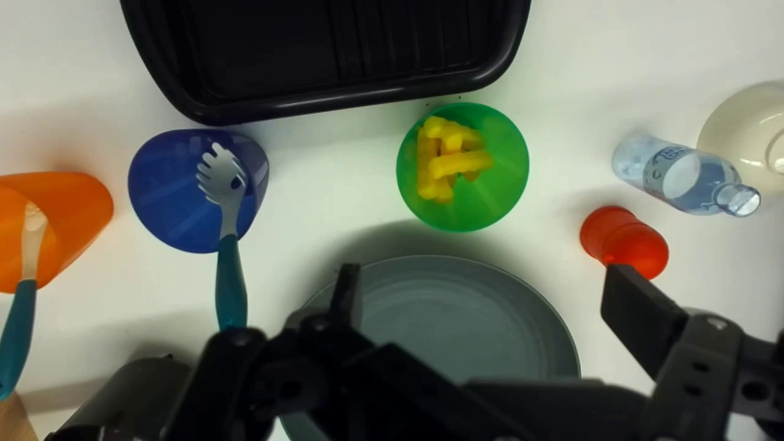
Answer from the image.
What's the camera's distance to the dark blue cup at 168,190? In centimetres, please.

30.6 cm

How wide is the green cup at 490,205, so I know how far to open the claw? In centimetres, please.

8.3 cm

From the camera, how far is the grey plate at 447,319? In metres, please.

0.385 m

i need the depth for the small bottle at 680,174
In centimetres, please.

26.3 cm

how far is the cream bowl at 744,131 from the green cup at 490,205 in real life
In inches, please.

7.3 in

